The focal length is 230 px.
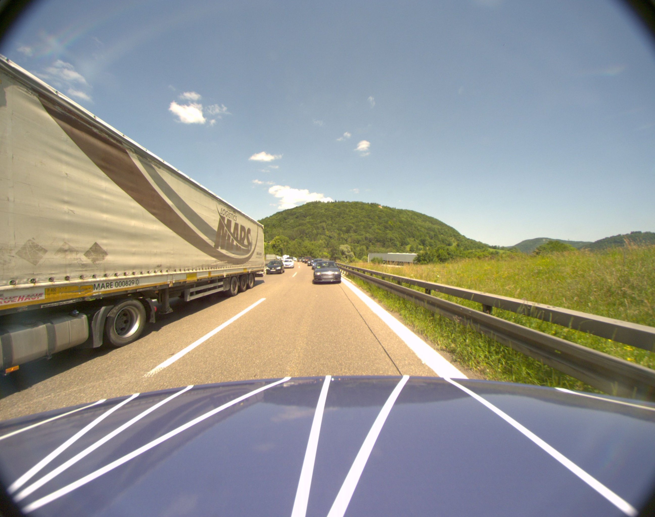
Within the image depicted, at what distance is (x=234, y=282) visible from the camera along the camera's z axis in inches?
401

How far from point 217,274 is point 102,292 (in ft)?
14.8

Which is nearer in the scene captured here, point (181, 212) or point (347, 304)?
point (181, 212)

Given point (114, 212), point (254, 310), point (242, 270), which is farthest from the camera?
point (242, 270)

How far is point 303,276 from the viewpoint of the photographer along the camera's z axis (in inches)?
845

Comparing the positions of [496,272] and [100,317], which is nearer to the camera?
[100,317]

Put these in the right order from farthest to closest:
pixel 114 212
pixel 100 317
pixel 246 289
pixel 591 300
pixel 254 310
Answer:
pixel 246 289 > pixel 254 310 > pixel 591 300 > pixel 114 212 > pixel 100 317

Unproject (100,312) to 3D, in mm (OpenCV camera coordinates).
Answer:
(-4077, 911, 4105)

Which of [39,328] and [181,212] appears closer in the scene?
[39,328]

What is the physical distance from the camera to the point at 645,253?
8.21 meters

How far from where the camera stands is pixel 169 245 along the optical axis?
574 centimetres

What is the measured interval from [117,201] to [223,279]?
16.4ft

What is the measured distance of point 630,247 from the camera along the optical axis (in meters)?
8.40

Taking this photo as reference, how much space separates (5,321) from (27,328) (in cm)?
104

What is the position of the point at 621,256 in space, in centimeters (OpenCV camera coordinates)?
(1150, -19, 903)

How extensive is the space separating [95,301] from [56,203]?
5.17 ft

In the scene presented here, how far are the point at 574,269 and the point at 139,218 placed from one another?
1574 centimetres

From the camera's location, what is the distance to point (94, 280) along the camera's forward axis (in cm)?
380

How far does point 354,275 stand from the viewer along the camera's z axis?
15234 mm

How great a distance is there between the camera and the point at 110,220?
4.14m

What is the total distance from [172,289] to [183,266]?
76 centimetres

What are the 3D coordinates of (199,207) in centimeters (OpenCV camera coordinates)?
(-408, -169, 727)

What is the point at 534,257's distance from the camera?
12.1 metres
